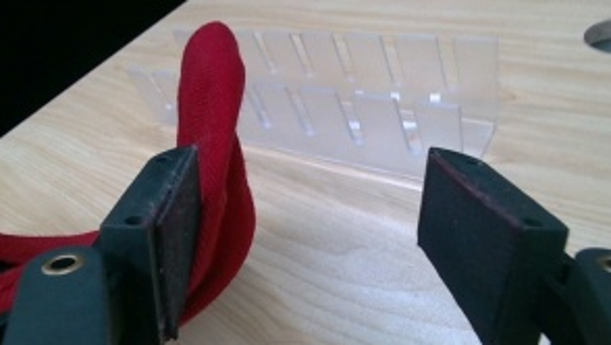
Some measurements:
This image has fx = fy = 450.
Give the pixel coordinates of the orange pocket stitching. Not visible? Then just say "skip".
skip
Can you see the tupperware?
No
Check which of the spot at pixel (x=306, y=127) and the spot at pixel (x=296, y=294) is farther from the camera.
The spot at pixel (x=306, y=127)
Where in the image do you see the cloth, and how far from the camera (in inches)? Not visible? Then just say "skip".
(x=215, y=125), 5.5 inches
